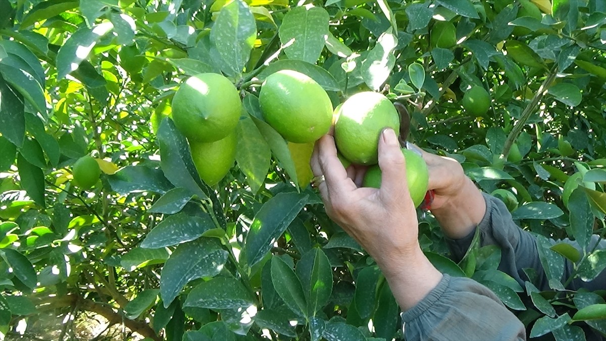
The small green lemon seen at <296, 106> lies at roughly 63.7 cm from the camera.
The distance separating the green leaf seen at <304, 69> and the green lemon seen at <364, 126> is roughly 7.2 cm.
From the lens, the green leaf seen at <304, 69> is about 67.6 cm away.
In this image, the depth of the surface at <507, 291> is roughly 78.9 cm.
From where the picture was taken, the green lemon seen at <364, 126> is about 67.3 cm away.
